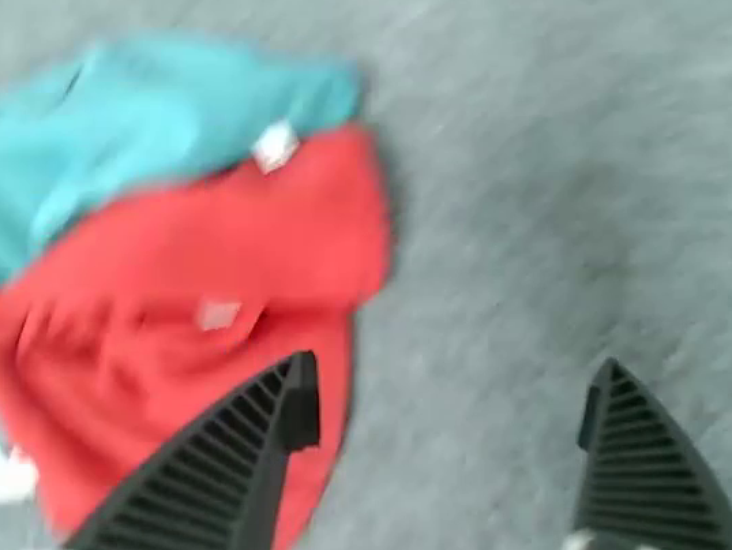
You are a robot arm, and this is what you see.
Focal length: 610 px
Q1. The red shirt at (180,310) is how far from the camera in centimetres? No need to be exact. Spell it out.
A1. Twenty-seven centimetres.

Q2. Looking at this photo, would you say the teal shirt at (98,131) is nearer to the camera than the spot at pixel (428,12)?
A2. Yes.

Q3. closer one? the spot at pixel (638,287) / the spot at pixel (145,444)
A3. The spot at pixel (145,444).

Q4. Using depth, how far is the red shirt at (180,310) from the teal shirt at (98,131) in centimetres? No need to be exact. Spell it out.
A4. Eight centimetres.

